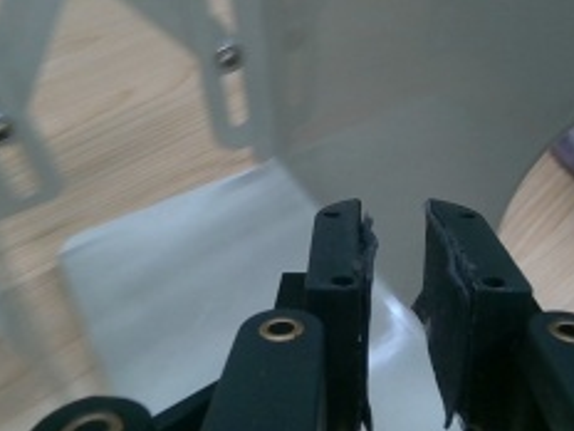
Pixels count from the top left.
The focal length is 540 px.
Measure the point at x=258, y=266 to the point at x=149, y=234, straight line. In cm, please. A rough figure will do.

4 centimetres

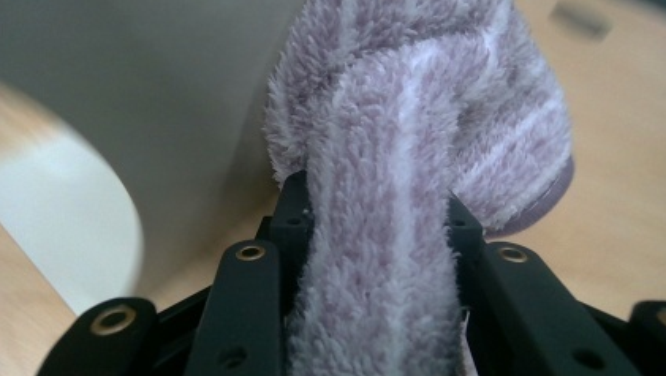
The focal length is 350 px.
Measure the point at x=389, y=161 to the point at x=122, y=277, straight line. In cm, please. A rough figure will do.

10 centimetres

